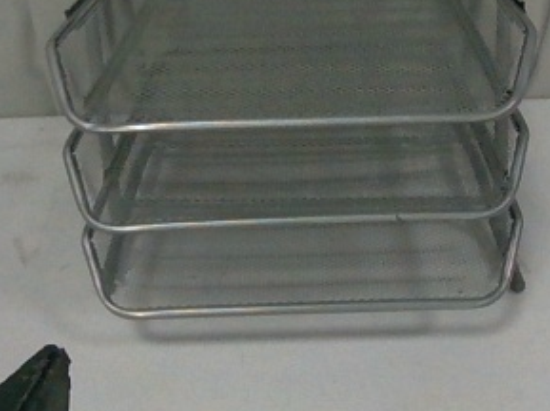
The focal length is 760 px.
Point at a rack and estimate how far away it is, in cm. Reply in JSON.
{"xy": [335, 37], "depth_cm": 60.8}
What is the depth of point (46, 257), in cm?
55.6
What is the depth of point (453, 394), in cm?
43.4
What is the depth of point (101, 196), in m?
0.45
